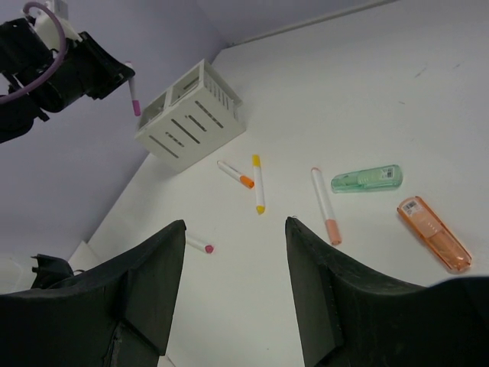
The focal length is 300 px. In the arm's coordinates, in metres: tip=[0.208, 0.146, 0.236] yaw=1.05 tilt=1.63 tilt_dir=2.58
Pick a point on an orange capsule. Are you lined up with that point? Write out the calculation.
Orange capsule: at (433, 234)
Where the gripper would land, going straight down: (379, 338)
Error right in the picture ~ 0.081 m
Error up in the picture ~ 0.074 m
Picture right, in the arm's axes = (cos(yaw), sin(yaw)) = (cos(1.05), sin(1.05)) = (0.498, 0.867)
Picture up, in the arm's axes = (-sin(yaw), cos(yaw)) = (-0.867, 0.498)
Move = error right * picture right + error up * picture up = 0.081 * (0.498, 0.867) + 0.074 * (-0.867, 0.498) = (-0.024, 0.107) m
Target = tip + move = (0.208, 0.146) + (-0.024, 0.107) = (0.184, 0.253) m
Distance to move = sqrt((-0.024)**2 + 0.107**2) = 0.110 m
Lined up (within 0.02 m)? 0.110 >= 0.02, so no
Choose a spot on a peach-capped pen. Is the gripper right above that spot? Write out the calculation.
Peach-capped pen: at (325, 205)
Where the gripper would land, going straight down: (379, 338)
Error right in the picture ~ -0.017 m
Error up in the picture ~ 0.160 m
Picture right, in the arm's axes = (cos(yaw), sin(yaw)) = (cos(1.05), sin(1.05)) = (0.498, 0.867)
Picture up, in the arm's axes = (-sin(yaw), cos(yaw)) = (-0.867, 0.498)
Move = error right * picture right + error up * picture up = -0.017 * (0.498, 0.867) + 0.160 * (-0.867, 0.498) = (-0.147, 0.065) m
Target = tip + move = (0.208, 0.146) + (-0.147, 0.065) = (0.061, 0.211) m
Distance to move = sqrt((-0.147)**2 + 0.065**2) = 0.161 m
Lined up (within 0.02 m)? 0.161 >= 0.02, so no
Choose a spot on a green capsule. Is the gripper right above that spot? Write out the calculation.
Green capsule: at (367, 180)
Where the gripper would land, going straight down: (379, 338)
Error right in the picture ~ 0.043 m (measured parallel to the ground, though from here the point appears left of the landing spot)
Error up in the picture ~ 0.166 m
Picture right, in the arm's axes = (cos(yaw), sin(yaw)) = (cos(1.05), sin(1.05)) = (0.498, 0.867)
Picture up, in the arm's axes = (-sin(yaw), cos(yaw)) = (-0.867, 0.498)
Move = error right * picture right + error up * picture up = 0.043 * (0.498, 0.867) + 0.166 * (-0.867, 0.498) = (-0.123, 0.120) m
Target = tip + move = (0.208, 0.146) + (-0.123, 0.120) = (0.085, 0.266) m
Distance to move = sqrt((-0.123)**2 + 0.120**2) = 0.172 m
Lined up (within 0.02 m)? 0.172 >= 0.02, so no
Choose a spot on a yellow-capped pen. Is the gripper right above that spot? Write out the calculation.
Yellow-capped pen: at (258, 183)
Where the gripper would land, going straight down: (379, 338)
Error right in the picture ~ -0.112 m
Error up in the picture ~ 0.249 m
Picture right, in the arm's axes = (cos(yaw), sin(yaw)) = (cos(1.05), sin(1.05)) = (0.498, 0.867)
Picture up, in the arm's axes = (-sin(yaw), cos(yaw)) = (-0.867, 0.498)
Move = error right * picture right + error up * picture up = -0.112 * (0.498, 0.867) + 0.249 * (-0.867, 0.498) = (-0.272, 0.027) m
Target = tip + move = (0.208, 0.146) + (-0.272, 0.027) = (-0.064, 0.173) m
Distance to move = sqrt((-0.272)**2 + 0.027**2) = 0.273 m
Lined up (within 0.02 m)? 0.273 >= 0.02, so no
